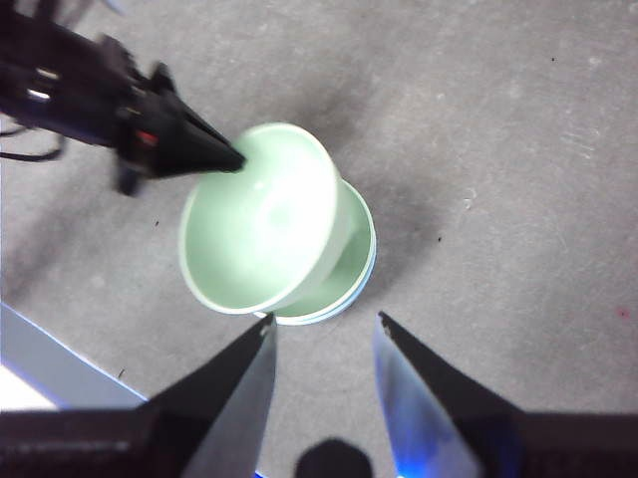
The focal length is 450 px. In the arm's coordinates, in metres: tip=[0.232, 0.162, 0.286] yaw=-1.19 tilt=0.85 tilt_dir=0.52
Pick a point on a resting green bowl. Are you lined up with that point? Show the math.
Resting green bowl: pixel (264, 233)
Going straight down, the gripper lands at: (374, 416)
Gap right in the picture ≈ -0.077 m
Gap up in the picture ≈ 0.127 m
Picture right, in the arm's axes = (cos(yaw), sin(yaw)) = (cos(-1.19), sin(-1.19)) = (0.372, -0.928)
Picture up, in the arm's axes = (-sin(yaw), cos(yaw)) = (0.928, 0.372)
Move = gap right · picture right + gap up · picture up = -0.077 · (0.372, -0.928) + 0.127 · (0.928, 0.372) = (0.089, 0.119) m
Goal = tip + move = (0.232, 0.162) + (0.089, 0.119) = (0.321, 0.281) m
Distance to move = √(0.089² + 0.119²) = 0.149 m
Lined up (within 0.02 m)? 0.149 ≥ 0.02, so no
